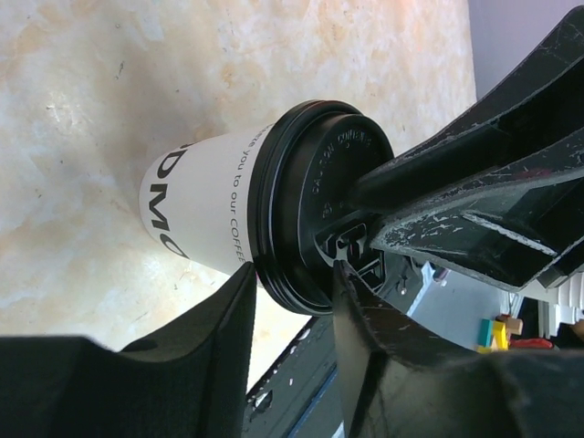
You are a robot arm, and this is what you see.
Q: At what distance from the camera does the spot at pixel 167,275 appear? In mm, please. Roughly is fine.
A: around 232 millimetres
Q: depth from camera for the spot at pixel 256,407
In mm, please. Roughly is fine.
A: around 297 millimetres
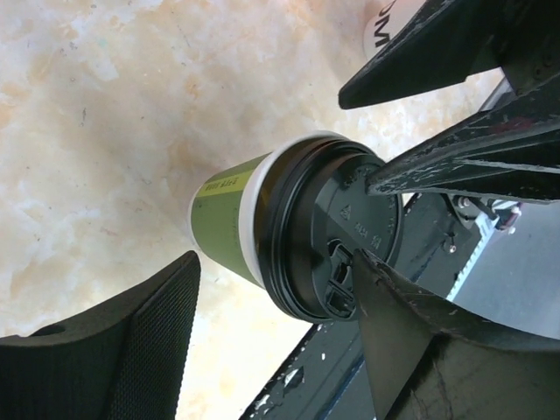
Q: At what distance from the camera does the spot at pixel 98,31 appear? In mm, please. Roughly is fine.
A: around 224 millimetres
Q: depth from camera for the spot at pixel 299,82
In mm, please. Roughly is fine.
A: around 309 millimetres
